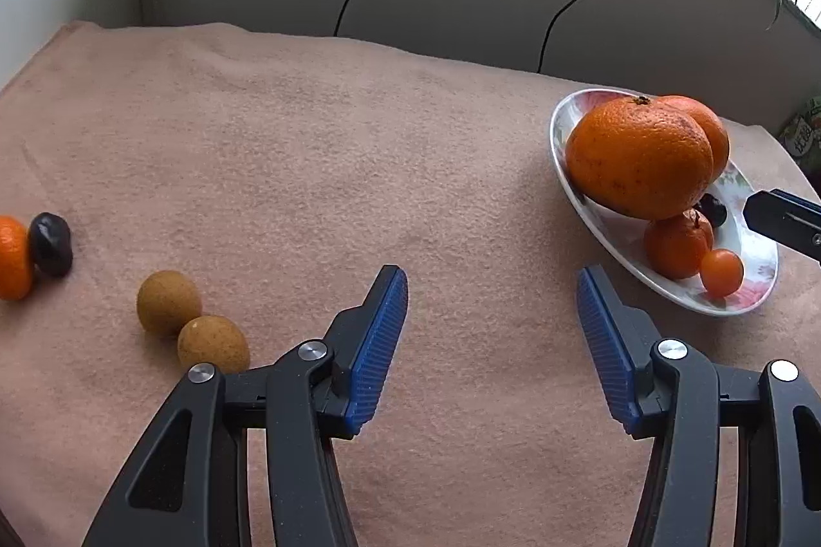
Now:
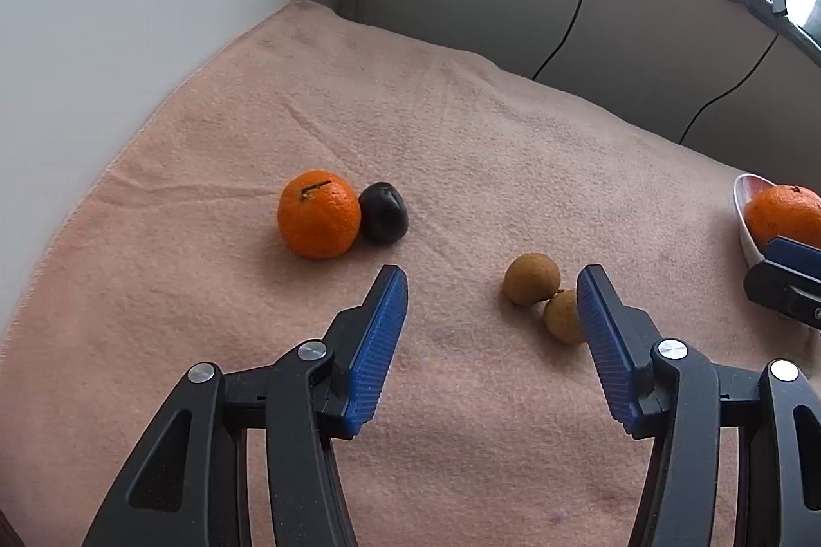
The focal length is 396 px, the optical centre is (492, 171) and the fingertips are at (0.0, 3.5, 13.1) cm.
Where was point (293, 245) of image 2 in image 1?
out of view
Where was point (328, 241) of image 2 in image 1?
[2, 284]
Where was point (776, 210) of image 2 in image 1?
[600, 138]
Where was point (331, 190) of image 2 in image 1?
out of view
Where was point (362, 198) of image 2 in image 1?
[30, 234]
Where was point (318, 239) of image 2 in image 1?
out of view
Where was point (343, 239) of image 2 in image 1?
[11, 280]
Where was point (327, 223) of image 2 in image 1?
out of view
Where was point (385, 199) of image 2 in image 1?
[38, 232]
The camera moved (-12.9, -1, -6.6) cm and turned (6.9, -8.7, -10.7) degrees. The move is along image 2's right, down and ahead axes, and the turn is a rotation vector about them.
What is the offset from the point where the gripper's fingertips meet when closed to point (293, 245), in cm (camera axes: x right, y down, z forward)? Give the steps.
Same point in image 1: out of view, so can't triangulate
Depth ≈ 14.3 cm
Right of the camera ≈ -8.0 cm
Down from the camera ≈ 3.0 cm
Offset = (right, down, depth) - fingertips = (-8.0, 3.0, 14.3) - (0.0, 3.5, 13.1) = (-8.0, -0.5, 1.2) cm
Would the fingertips close on that exact spot? no
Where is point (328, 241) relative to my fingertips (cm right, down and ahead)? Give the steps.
Same point in image 1: (2, 284)
Lens distortion: too large to triangulate
Depth ≈ 14.6 cm
Right of the camera ≈ -6.5 cm
Down from the camera ≈ 2.7 cm
Offset = (right, down, depth) - fingertips = (-6.5, 2.7, 14.6) - (0.0, 3.5, 13.1) = (-6.5, -0.8, 1.5) cm
Would the fingertips close on that exact spot? no
